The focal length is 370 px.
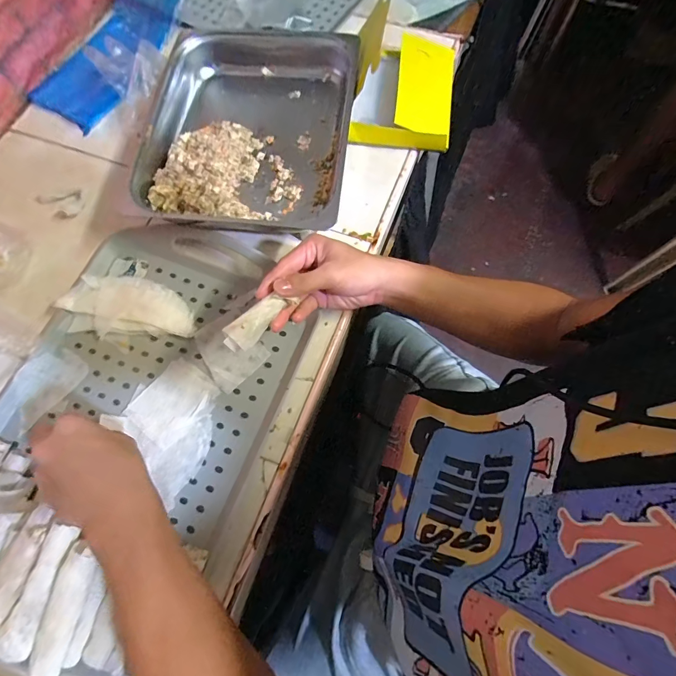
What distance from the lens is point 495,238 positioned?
1.501m

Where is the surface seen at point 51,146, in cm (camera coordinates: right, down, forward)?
(-42.5, -28.4, 54.6)

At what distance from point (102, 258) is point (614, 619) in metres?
0.584

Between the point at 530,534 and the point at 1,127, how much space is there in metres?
0.839

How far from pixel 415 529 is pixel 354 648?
264mm

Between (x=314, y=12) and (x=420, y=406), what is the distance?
2.181 feet

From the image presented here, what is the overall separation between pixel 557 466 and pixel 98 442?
379mm

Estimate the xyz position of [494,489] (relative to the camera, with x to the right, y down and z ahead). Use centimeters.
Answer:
(14.7, 14.2, 34.6)

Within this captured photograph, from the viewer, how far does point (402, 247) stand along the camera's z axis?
554 millimetres

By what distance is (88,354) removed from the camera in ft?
1.465

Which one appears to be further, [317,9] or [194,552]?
[317,9]

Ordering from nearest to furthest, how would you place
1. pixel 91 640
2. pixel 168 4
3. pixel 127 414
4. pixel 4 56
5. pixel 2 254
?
1. pixel 91 640
2. pixel 127 414
3. pixel 2 254
4. pixel 4 56
5. pixel 168 4

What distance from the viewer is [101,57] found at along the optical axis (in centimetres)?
51.6

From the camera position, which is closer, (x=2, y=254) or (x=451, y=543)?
(x=451, y=543)

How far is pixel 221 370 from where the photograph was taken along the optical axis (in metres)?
0.436

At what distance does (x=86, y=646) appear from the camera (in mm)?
320

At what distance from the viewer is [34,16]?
0.532 m

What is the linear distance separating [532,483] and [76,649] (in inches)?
16.32

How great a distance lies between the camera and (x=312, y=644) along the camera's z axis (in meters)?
0.540

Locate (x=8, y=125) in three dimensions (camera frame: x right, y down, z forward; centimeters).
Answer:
(-49.7, -32.0, 55.6)

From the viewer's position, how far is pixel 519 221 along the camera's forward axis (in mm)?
1517

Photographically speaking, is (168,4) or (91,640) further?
(168,4)

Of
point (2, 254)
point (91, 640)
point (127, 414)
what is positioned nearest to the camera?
point (91, 640)
